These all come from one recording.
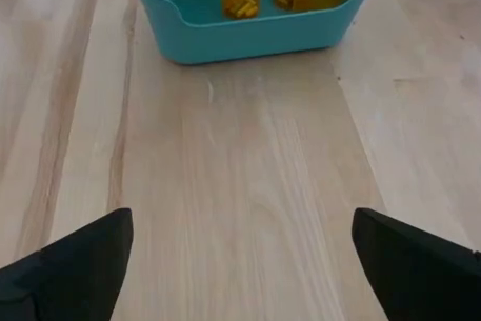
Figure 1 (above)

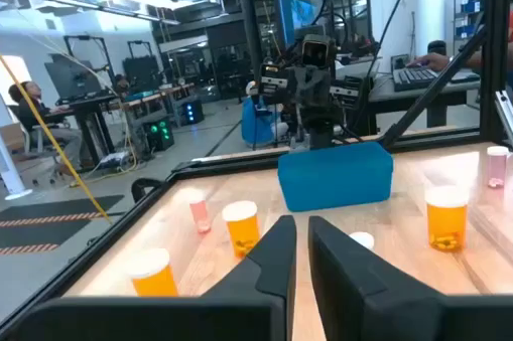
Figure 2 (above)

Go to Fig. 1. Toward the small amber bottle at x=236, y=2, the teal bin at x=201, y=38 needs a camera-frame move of 3.3 centimetres right, 5.7 centimetres up and 5.8 centimetres forward.
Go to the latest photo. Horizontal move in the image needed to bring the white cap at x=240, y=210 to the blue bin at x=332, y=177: right.
